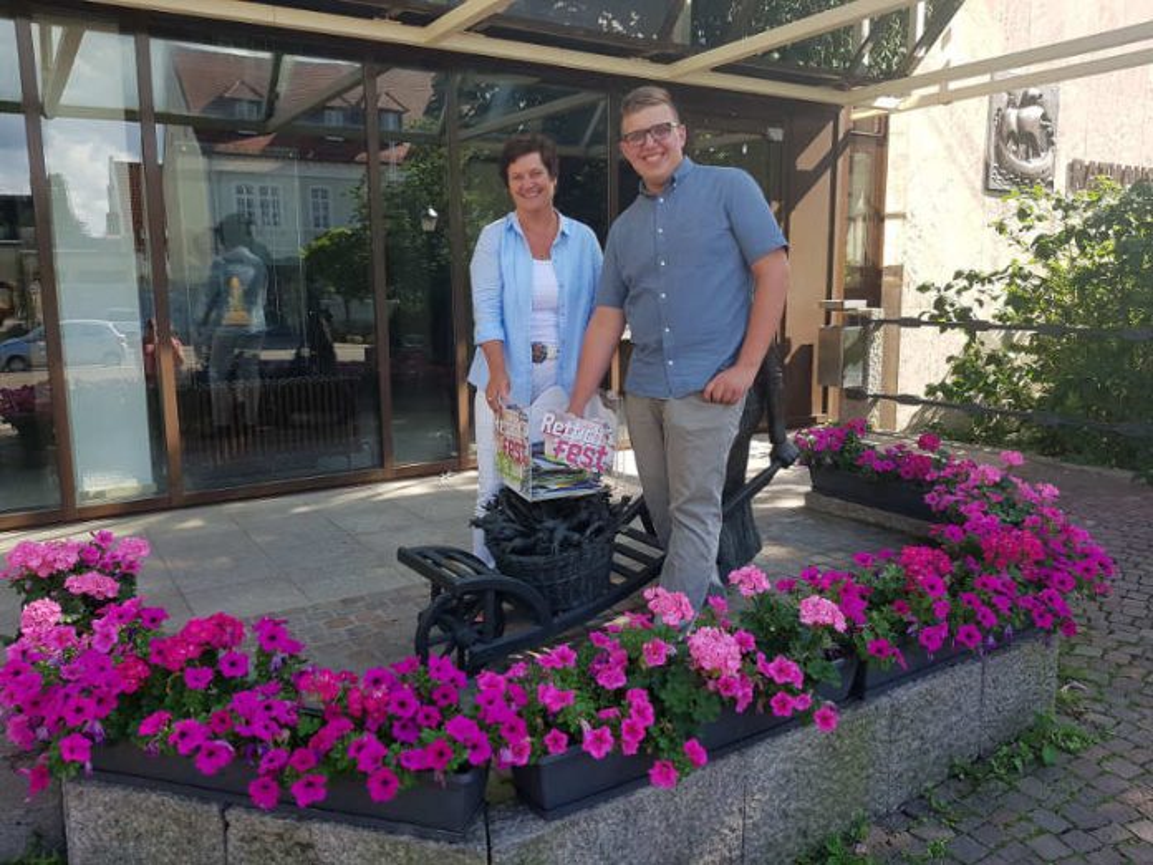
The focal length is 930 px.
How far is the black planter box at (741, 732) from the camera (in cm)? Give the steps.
Opposite edges: (708, 753), (795, 718)
True size ≈ 23.6 cm
Size in the image = √((795 - 708)² + (753 - 718)²) = 94 px
Depth = focal length · true size / size in the image = 930 · 23.6 / 94 = 233.5 cm
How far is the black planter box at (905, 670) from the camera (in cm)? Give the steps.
Opposite edges: (851, 693), (970, 651)
True size ≈ 36.8 cm
Size in the image = √((970 - 851)² + (693 - 651)²) = 126 px
Depth = focal length · true size / size in the image = 930 · 36.8 / 126 = 271.6 cm
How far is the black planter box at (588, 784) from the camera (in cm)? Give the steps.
Opposite edges: (518, 799), (645, 755)
True size ≈ 30.3 cm
Size in the image = √((645 - 518)² + (799 - 755)²) = 134 px
Depth = focal length · true size / size in the image = 930 · 30.3 / 134 = 210.3 cm
